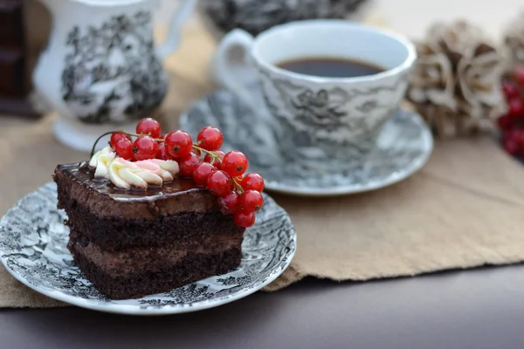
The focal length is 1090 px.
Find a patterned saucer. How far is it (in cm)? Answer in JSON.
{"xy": [309, 181], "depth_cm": 59.6}
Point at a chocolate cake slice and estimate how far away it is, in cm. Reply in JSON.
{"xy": [145, 232], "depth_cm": 49.7}
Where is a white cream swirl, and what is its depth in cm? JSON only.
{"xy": [133, 170], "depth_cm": 49.8}
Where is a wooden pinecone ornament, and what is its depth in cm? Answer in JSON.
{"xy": [457, 80], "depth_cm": 66.2}
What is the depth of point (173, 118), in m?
0.681
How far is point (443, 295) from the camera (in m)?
0.526
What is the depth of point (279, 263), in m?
0.509
